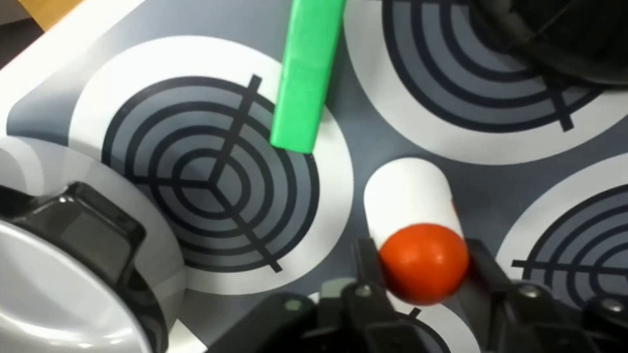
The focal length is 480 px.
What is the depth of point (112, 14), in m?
0.17
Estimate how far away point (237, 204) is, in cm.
20.3
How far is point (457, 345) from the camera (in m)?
0.24
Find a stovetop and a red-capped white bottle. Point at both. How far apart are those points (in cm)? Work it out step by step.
Stovetop: pixel (600, 176), depth ≈ 18.7 cm
Red-capped white bottle: pixel (408, 199), depth ≈ 16.8 cm
Offset in the image plane ≈ 7.8 cm
Depth offset = 18.7 - 16.8 = 1.9 cm
Distance = sqrt(offset in the image plane^2 + depth offset^2) = sqrt(7.8^2 + 1.9^2) = 8.0 cm
